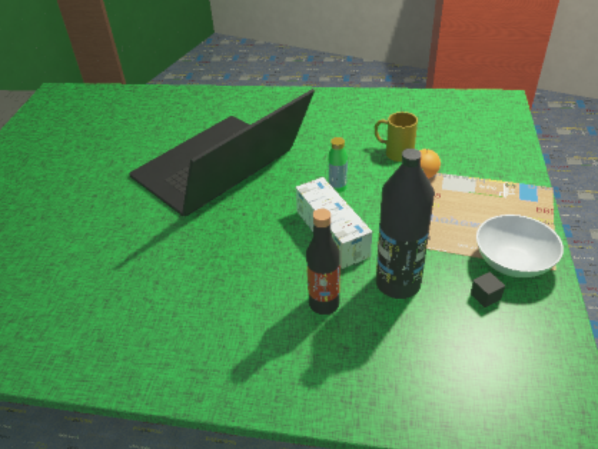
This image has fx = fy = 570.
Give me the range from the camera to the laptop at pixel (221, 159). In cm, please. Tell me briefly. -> Depth: 122 cm.
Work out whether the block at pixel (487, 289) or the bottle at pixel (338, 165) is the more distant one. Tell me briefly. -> The bottle.
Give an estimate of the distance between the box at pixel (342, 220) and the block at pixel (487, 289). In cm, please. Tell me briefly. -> It's about 30 cm.
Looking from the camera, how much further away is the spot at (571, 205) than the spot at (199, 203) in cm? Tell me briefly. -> Around 129 cm, I think.
